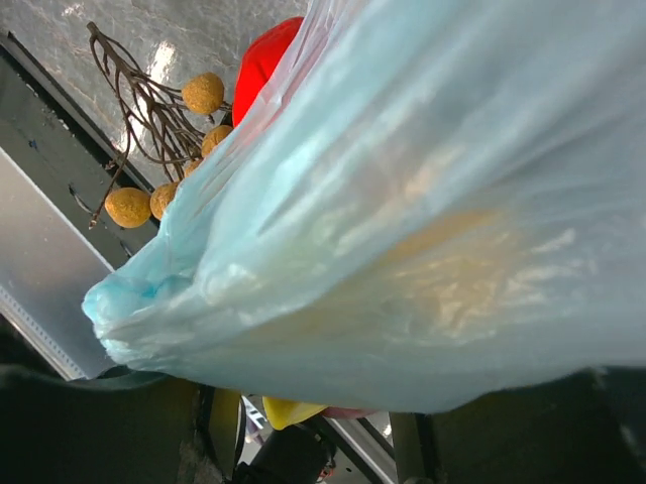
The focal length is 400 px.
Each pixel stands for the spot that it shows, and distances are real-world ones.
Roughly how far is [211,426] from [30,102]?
0.42 meters

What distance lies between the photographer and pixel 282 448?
36.4 centimetres

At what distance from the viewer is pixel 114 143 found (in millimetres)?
340

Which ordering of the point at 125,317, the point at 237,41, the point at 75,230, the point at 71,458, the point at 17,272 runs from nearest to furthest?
the point at 71,458 → the point at 125,317 → the point at 237,41 → the point at 75,230 → the point at 17,272

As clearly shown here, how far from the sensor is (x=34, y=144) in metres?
0.40

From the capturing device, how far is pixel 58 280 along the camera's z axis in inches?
20.97

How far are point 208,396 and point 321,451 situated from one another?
0.34 m

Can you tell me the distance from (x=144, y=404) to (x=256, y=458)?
0.36 meters

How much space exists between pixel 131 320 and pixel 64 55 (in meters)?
0.35

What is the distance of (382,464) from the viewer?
1.272 feet

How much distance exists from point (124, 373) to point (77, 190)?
0.40 meters

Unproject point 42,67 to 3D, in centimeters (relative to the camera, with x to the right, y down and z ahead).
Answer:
(-24.2, -15.3, 33.9)

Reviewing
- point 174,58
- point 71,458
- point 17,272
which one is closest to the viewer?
point 71,458

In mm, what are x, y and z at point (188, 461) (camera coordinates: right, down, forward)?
(-24, 39, 70)

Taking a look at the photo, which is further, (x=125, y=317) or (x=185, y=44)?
(x=185, y=44)

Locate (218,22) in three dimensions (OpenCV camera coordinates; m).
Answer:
(-0.062, -0.133, 0.236)

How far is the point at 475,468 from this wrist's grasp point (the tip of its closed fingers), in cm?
9.4

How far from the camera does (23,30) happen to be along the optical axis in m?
0.33

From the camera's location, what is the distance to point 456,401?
61mm

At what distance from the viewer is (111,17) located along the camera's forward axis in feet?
0.90

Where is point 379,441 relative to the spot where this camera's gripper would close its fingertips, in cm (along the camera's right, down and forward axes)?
(5.8, 17.1, 22.9)

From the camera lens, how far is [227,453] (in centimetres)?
9.8

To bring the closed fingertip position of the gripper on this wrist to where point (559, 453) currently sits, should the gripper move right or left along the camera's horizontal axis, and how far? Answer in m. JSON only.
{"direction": "right", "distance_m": 0.027}

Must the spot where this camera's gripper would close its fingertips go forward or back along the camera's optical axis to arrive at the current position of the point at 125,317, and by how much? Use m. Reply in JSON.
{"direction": "back", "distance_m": 0.080}

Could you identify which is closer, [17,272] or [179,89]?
[179,89]

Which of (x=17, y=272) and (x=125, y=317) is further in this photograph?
(x=17, y=272)

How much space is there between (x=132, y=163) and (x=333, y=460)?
34.6 cm
